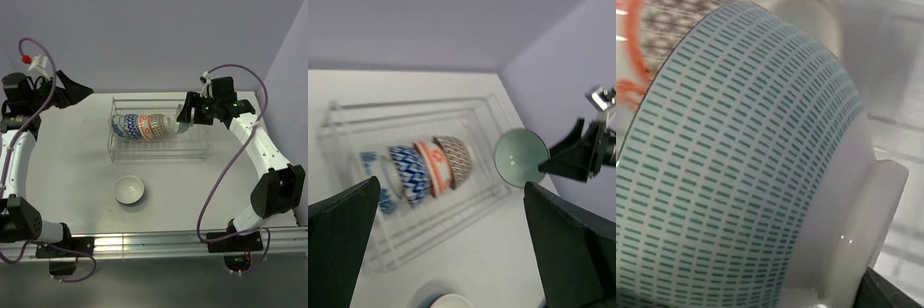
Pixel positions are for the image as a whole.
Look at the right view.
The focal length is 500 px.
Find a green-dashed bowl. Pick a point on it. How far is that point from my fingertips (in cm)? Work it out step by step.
Where the fingertips would meet: pixel (733, 276), depth ~ 14.9 cm
Green-dashed bowl: pixel (715, 179), depth ~ 11.3 cm
Ahead = object depth - fingertip depth = 11.3 - 14.9 = -3.6 cm
Right of the fingertips ~ -0.3 cm
Down from the fingertips ~ -2.6 cm
Total distance = sqrt(ahead**2 + right**2 + down**2) = sqrt((-3.6)**2 + (-0.3)**2 + (-2.6)**2) = 4.5 cm
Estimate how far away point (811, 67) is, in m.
0.127
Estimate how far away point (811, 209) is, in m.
0.120
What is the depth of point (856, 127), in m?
0.133
